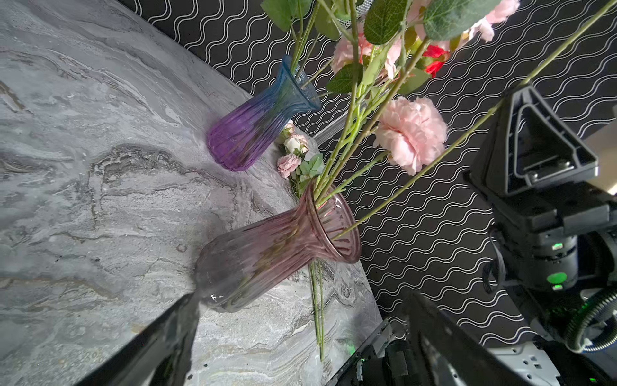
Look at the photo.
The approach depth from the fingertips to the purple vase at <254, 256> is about 0.128 meters.
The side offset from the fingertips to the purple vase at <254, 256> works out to 0.060 meters to the left.
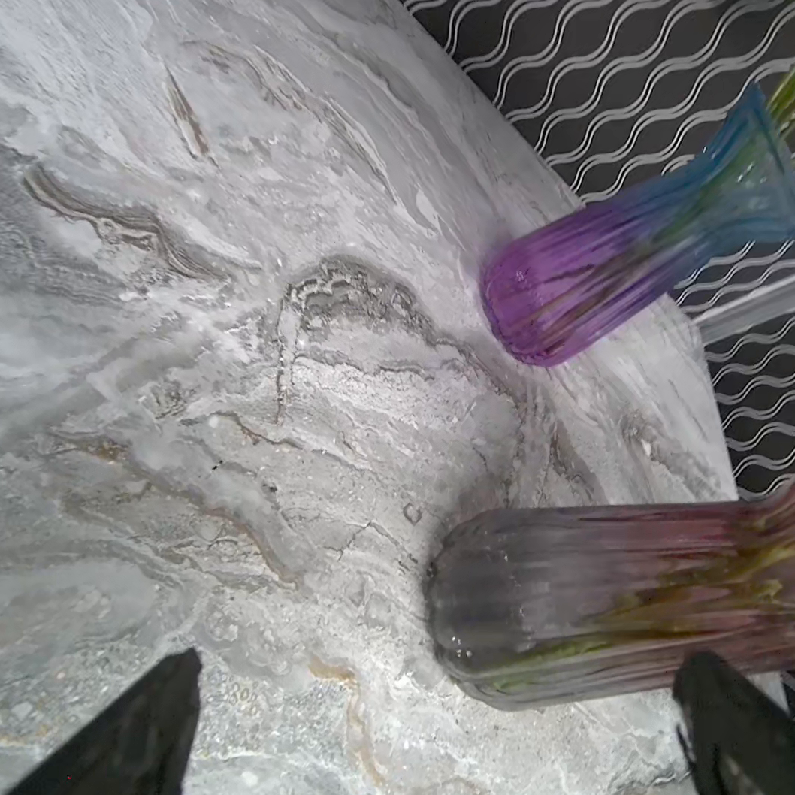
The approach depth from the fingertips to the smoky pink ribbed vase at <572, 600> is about 0.105 meters.
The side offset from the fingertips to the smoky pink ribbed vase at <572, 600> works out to 0.059 meters to the right.
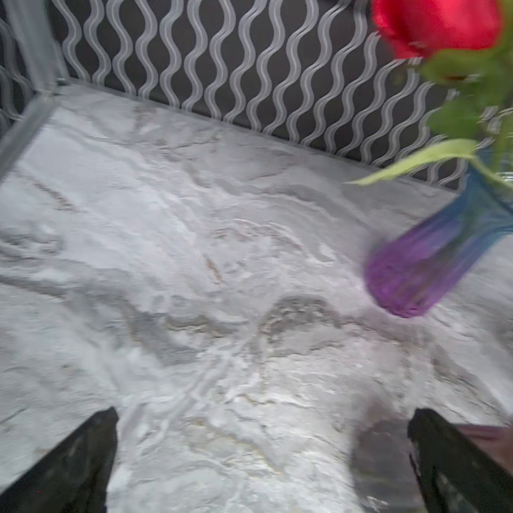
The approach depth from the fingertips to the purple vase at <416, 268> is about 0.299 meters.
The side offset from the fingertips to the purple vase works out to 0.199 meters to the right.
